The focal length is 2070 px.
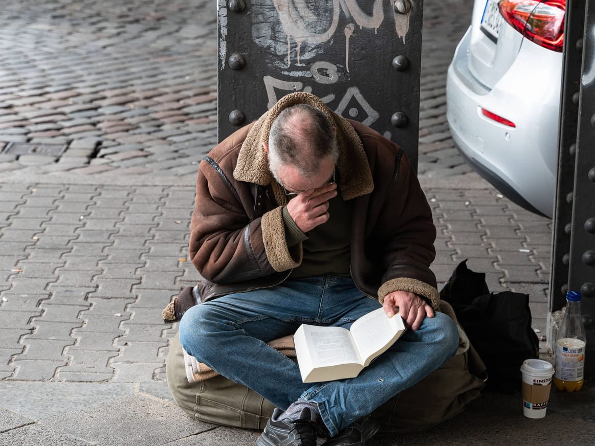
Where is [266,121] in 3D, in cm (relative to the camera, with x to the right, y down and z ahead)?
(-10, -34, 691)

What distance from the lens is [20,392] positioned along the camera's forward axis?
7.69 metres

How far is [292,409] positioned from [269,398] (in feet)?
0.66

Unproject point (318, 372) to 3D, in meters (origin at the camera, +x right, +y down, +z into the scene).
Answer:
(0.07, 0.48, 6.61)

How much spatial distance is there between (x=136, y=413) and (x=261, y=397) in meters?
0.55

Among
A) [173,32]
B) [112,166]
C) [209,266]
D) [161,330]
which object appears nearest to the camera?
[209,266]

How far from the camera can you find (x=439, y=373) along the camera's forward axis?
704cm

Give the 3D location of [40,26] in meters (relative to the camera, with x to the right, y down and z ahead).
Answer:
(-2.65, -2.03, 21.40)

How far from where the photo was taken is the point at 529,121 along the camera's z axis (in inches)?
342

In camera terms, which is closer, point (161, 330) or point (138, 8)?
point (161, 330)

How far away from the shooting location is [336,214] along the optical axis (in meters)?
7.18

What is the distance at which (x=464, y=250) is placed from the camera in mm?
10808

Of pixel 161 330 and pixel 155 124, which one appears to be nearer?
pixel 161 330

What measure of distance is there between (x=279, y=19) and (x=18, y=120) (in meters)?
8.26

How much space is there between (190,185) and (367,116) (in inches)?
214

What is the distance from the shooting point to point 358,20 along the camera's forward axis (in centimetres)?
743

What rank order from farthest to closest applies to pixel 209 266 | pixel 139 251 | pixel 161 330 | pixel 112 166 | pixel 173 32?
pixel 173 32 > pixel 112 166 > pixel 139 251 > pixel 161 330 > pixel 209 266

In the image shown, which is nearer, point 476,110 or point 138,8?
point 476,110

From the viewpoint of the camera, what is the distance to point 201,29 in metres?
21.6

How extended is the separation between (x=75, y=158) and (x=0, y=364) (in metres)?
5.88

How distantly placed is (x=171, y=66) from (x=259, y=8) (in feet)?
37.7

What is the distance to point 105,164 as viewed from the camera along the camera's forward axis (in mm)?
13725

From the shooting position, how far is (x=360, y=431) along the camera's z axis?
6.74m
